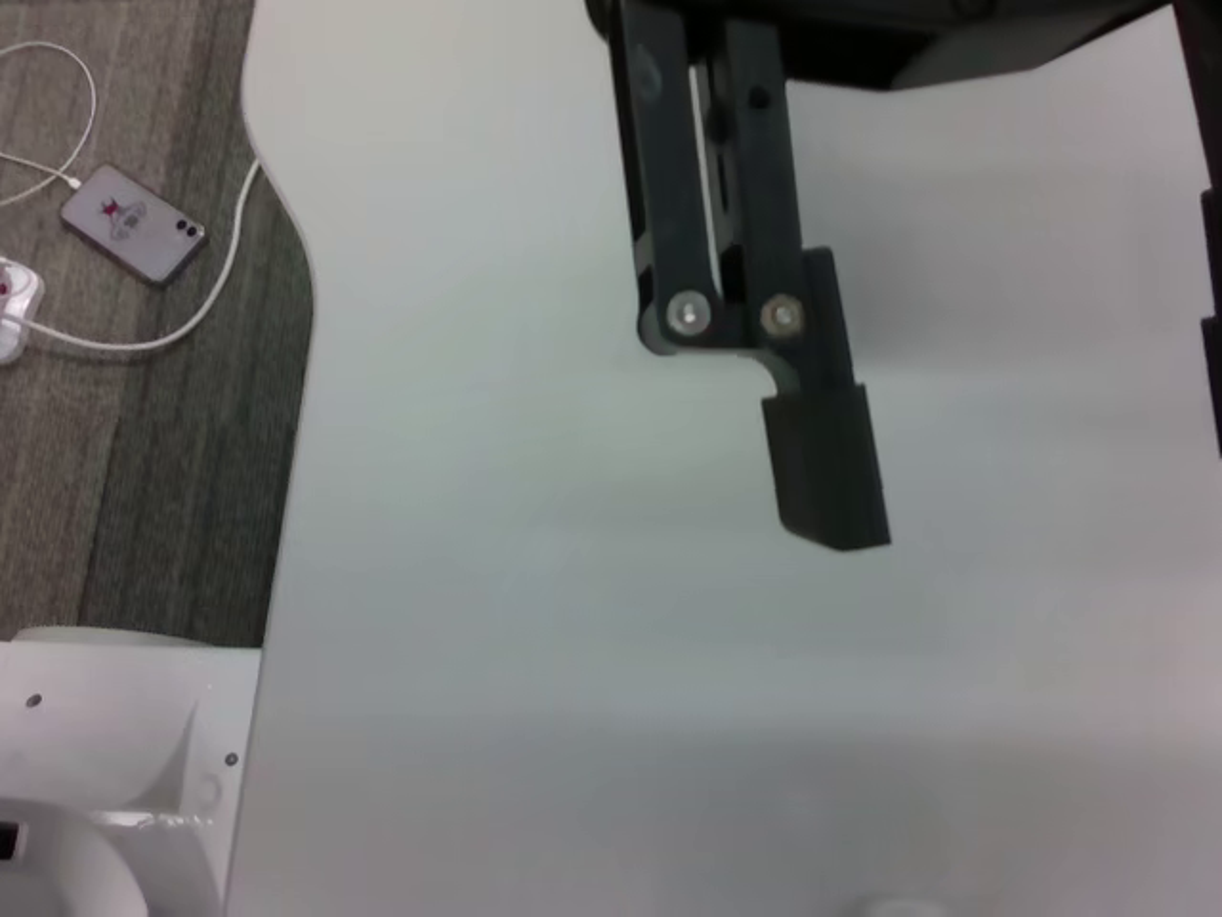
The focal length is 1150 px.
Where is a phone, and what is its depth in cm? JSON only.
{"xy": [142, 230], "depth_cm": 114.2}
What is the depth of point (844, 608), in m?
0.207
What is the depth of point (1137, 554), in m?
0.206
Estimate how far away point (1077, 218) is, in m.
0.229
